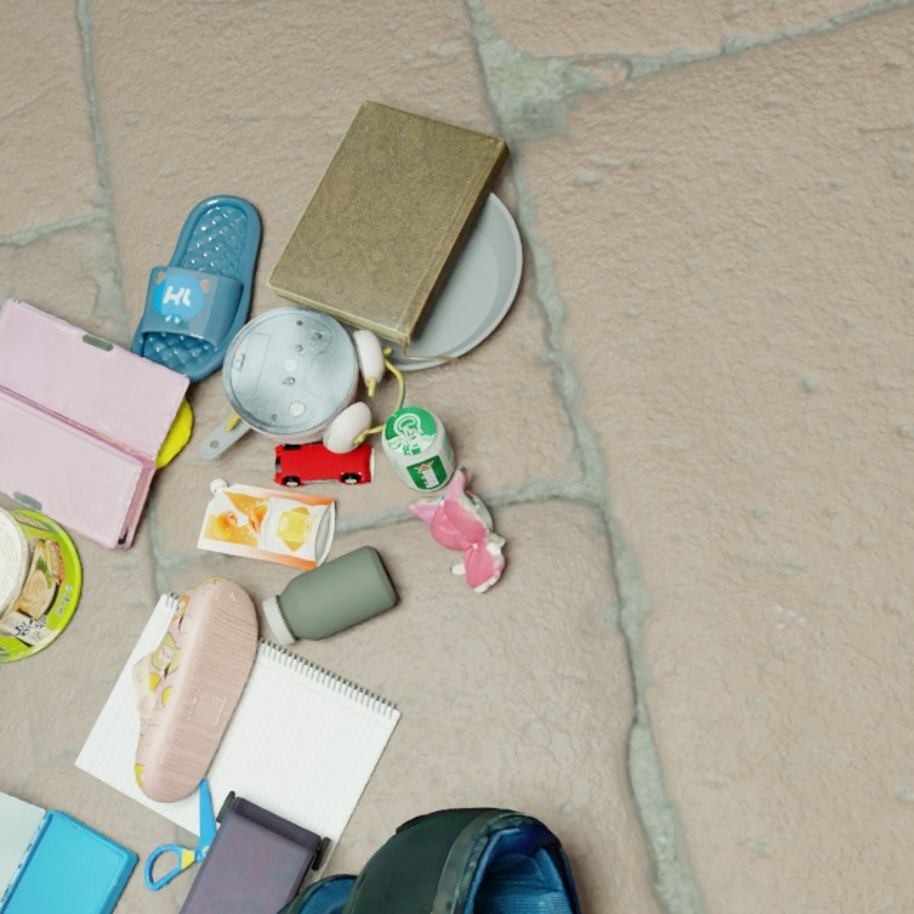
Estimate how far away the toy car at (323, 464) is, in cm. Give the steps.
Edge pixels: (275, 466), (371, 462)
Actual size ≈ 8.7 cm
Apparent size = sqrt((371 - 275)^2 + (466 - 462)^2) = 96 px
Focal length ≈ 1310 px
Distance from the camera = focal length * actual size / apparent size = 1310 * 8.7 / 96 = 118.7 cm
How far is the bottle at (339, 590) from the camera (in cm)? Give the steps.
Edge pixels: (267, 628), (389, 572)
Actual size ≈ 11.6 cm
Apparent size = sqrt((389 - 267)^2 + (628 - 572)^2) = 134 px
Distance from the camera = focal length * actual size / apparent size = 1310 * 11.6 / 134 = 113.4 cm
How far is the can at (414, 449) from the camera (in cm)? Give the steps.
Edge pixels: (418, 406), (418, 491)
Actual size ≈ 7.4 cm
Apparent size = 491 - 406 = 85 px
Distance from the camera = focal length * actual size / apparent size = 1310 * 7.4 / 85 = 114.0 cm
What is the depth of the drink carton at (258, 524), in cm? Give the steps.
Edge pixels: (205, 511), (333, 538)
Actual size ≈ 11.9 cm
Apparent size = sqrt((333 - 205)^2 + (538 - 511)^2) = 131 px
Distance from the camera = focal length * actual size / apparent size = 1310 * 11.9 / 131 = 119.0 cm
